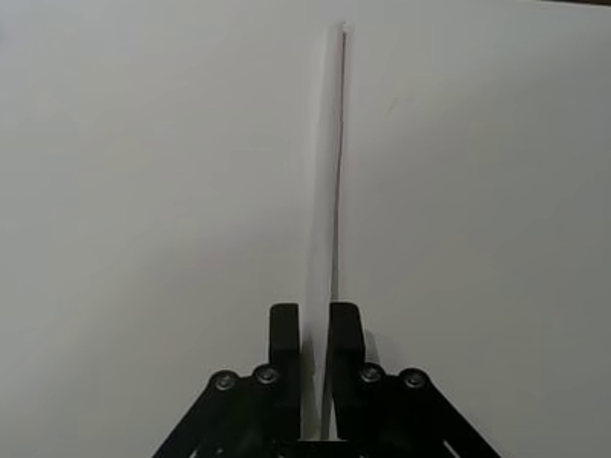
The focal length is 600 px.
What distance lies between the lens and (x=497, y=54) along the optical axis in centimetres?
27.4

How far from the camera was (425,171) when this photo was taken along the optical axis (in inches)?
8.95

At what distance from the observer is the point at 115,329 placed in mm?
179

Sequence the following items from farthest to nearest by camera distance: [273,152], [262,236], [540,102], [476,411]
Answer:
[540,102] > [273,152] > [262,236] > [476,411]

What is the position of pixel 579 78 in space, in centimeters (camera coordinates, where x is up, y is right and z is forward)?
(6.6, 11.9, 26.3)

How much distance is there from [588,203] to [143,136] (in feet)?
0.551

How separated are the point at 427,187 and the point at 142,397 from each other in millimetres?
122

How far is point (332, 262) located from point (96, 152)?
10.4cm

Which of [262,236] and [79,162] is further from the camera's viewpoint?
[79,162]

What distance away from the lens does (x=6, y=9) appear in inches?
11.49

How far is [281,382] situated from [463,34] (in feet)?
0.669

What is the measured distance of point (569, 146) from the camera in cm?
23.6

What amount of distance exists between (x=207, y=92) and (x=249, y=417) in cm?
15.4

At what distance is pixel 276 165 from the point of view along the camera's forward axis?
221 mm

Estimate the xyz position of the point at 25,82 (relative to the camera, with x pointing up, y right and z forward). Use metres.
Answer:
(0.065, -0.125, 0.257)

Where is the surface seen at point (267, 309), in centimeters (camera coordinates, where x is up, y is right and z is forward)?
(-2.4, -1.2, 18.3)

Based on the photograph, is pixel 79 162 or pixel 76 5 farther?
pixel 76 5

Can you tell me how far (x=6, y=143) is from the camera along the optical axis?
23.4cm

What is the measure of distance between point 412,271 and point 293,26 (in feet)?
0.486

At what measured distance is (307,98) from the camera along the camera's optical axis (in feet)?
0.829

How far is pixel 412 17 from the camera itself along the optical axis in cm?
29.1

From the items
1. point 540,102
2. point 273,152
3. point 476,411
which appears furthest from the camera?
point 540,102

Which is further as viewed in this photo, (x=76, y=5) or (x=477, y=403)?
(x=76, y=5)
